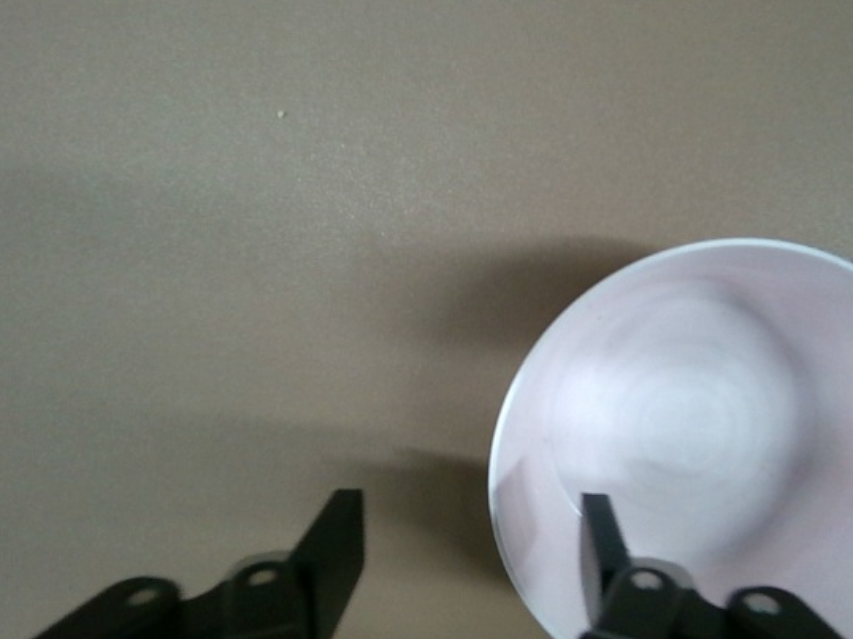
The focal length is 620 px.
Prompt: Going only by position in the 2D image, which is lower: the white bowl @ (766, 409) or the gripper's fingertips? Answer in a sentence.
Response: The gripper's fingertips are lower in the 2D image.

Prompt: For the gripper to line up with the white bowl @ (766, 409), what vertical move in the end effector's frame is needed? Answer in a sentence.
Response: Aligning the fingers with the white bowl, as seen in the wrist camera, takes a vertical move of 31 mm up.

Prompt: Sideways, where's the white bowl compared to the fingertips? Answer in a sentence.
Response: The horizontal offset in the image from the tool tip to the white bowl is 89 mm to the right.

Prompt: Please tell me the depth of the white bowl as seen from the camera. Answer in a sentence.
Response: Along the camera's viewing axis, the white bowl is 187 mm out.

